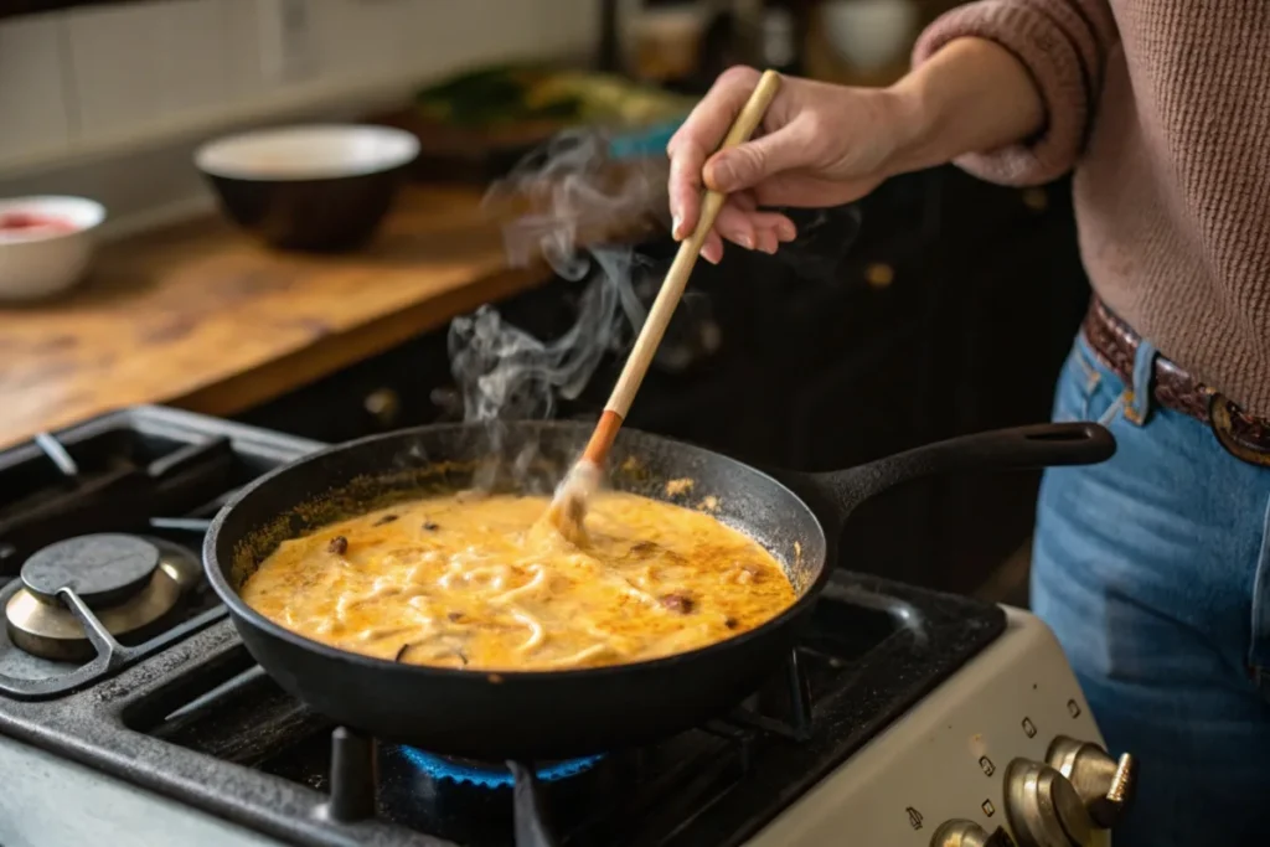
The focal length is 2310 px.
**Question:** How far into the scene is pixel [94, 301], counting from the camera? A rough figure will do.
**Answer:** 1.58 meters

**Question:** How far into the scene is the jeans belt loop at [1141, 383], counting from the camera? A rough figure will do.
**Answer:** 1.26 meters

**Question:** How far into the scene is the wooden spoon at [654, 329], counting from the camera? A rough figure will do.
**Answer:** 1.12 meters

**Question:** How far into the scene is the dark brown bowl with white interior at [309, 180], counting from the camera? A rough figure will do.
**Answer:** 1.65 meters

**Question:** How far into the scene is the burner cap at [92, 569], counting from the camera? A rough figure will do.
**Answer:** 1.12 meters

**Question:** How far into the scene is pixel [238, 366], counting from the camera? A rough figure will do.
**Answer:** 1.44 meters

